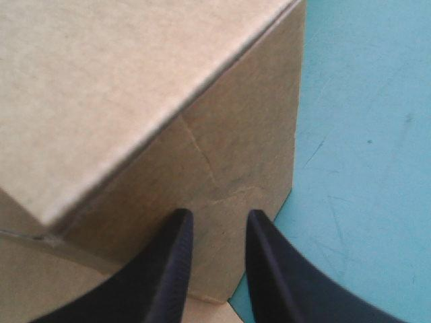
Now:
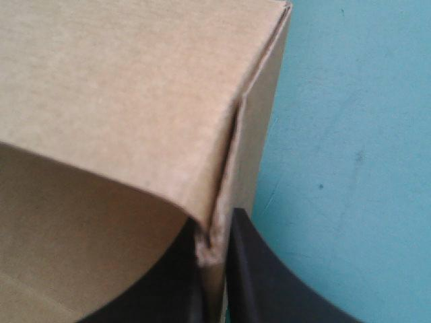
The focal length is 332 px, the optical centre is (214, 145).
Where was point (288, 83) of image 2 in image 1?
[344, 48]
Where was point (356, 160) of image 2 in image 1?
[405, 121]
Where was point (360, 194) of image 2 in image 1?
[407, 151]
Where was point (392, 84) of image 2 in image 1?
out of view
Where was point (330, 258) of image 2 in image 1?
[373, 205]
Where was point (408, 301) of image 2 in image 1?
out of view
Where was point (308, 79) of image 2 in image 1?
[364, 46]
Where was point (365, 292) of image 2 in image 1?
[405, 238]
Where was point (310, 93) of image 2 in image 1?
[364, 58]
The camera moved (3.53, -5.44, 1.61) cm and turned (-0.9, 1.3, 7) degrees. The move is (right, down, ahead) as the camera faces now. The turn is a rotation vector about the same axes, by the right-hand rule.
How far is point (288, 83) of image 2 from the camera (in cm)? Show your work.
Same point in image 1: (344, 48)
Lens distortion: small
With the camera's turn undone = (344, 48) rotated by (0.9, -1.3, -7) degrees = (323, 28)
Disparity in y = 28 - 83 = -55 px
Pixels from centre = 28 - 145 = -117 px
Depth = (focal length × move down - pixels from centre × move ahead) / disparity = (332 × (-5.44) - (-117) × 1.61) / (-55) = (-1806.08 - (-188.37)) / (-55) = -1617.71 / (-55) = 29.4 cm
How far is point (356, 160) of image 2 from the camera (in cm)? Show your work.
Same point in image 1: (405, 121)
Lens distortion: small
With the camera's turn undone = (405, 121) rotated by (0.9, -1.3, -7) degrees = (391, 94)
Disparity in y = 94 - 160 = -66 px
Pixels from centre = 94 - 145 = -51 px
Depth = (focal length × move down - pixels from centre × move ahead) / disparity = (332 × (-5.44) - (-51) × 1.61) / (-66) = (-1806.08 - (-82.11)) / (-66) = -1723.97 / (-66) = 26.1 cm
